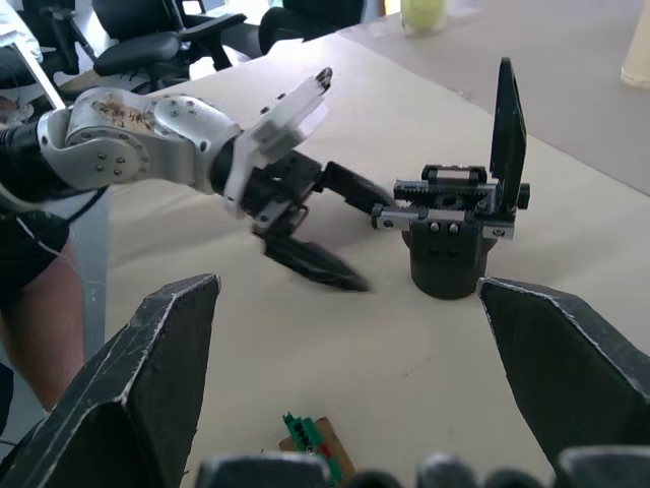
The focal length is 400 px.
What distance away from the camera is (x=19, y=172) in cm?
27.3

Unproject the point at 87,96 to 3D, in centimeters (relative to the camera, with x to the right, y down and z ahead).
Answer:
(-16.5, -10.2, 26.9)

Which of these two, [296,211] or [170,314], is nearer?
[170,314]

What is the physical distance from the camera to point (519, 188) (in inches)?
7.97

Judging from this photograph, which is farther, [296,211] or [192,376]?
[296,211]

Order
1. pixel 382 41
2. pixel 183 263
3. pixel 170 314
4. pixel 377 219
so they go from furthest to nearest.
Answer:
pixel 382 41 > pixel 183 263 > pixel 377 219 > pixel 170 314

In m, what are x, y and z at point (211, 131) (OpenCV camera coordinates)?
(-0.078, -0.077, 0.268)

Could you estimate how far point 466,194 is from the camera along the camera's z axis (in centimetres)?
23.1

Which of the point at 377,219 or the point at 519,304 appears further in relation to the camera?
the point at 377,219

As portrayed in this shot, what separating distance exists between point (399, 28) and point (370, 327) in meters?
0.57

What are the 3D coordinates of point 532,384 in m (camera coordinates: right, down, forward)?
(0.042, 0.029, 0.082)

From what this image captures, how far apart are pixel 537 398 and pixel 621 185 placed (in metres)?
0.29

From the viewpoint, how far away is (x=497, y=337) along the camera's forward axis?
9.7 cm

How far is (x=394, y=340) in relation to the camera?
23.2cm

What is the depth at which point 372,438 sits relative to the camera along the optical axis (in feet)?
0.63

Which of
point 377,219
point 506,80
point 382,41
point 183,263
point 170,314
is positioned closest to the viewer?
point 170,314

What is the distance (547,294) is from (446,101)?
40.7 centimetres

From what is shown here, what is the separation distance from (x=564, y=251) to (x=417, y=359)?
125mm

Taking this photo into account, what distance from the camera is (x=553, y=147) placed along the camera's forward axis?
341mm

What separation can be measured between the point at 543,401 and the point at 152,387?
0.239 feet

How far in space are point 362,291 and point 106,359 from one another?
208 millimetres

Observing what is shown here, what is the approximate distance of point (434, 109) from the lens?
428 millimetres

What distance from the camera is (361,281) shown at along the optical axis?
26.7 centimetres
